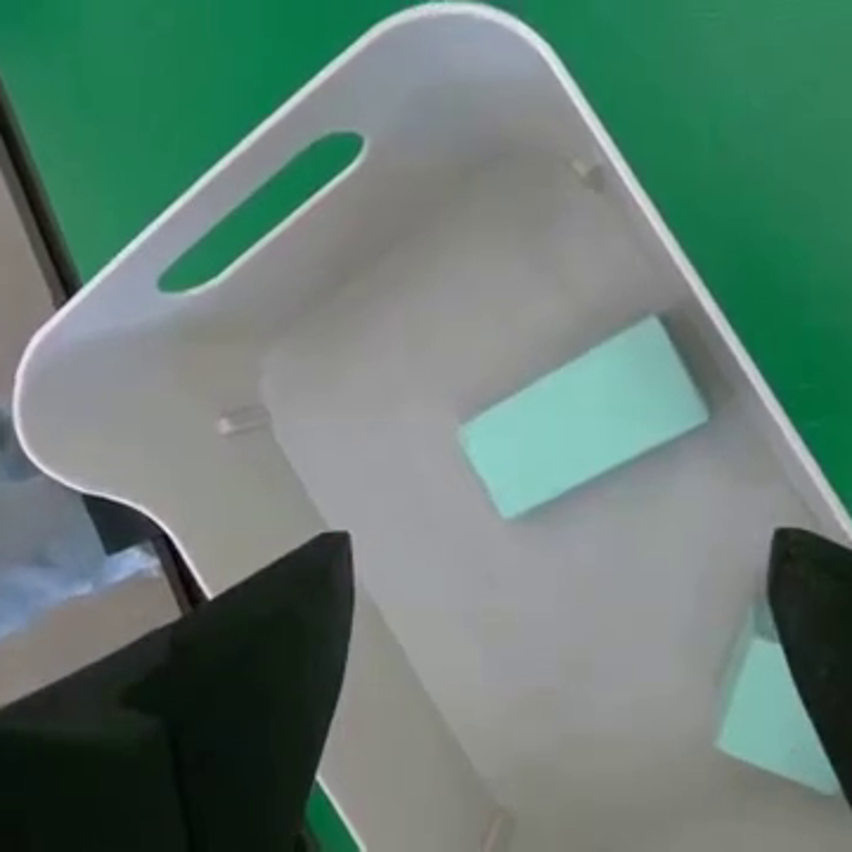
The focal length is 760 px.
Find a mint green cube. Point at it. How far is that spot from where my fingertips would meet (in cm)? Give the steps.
Where the fingertips would meet: pixel (556, 558), depth ≈ 10.9 cm
Mint green cube: pixel (614, 403), depth ≈ 18.1 cm
Forward = object depth − fingertip depth = 18.1 − 10.9 = 7.2 cm
Right of the fingertips ≈ 2.1 cm
Down from the fingertips ≈ -2.5 cm
Straight-line distance = √(forward² + right² + down²) = √(7.2² + 2.1² + (-2.5)²) = 7.9 cm
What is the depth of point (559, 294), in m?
0.208
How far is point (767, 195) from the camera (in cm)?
18.9
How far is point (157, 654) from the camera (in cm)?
6.7
